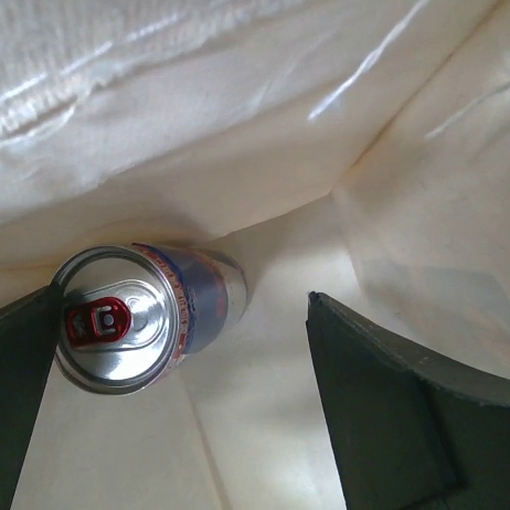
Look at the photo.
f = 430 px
Left or right: where is the can relative to the jaws?
left
